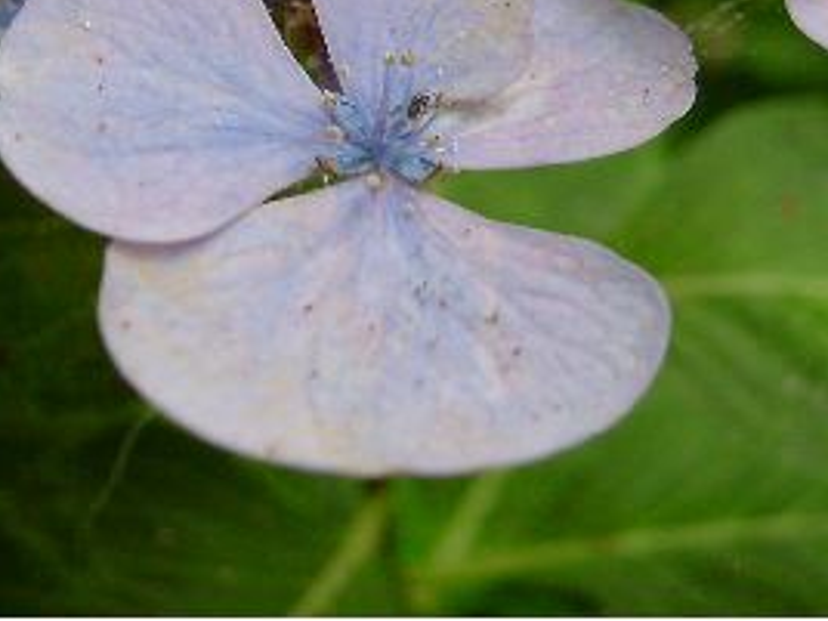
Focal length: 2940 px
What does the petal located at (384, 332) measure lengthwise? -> 3.0 cm
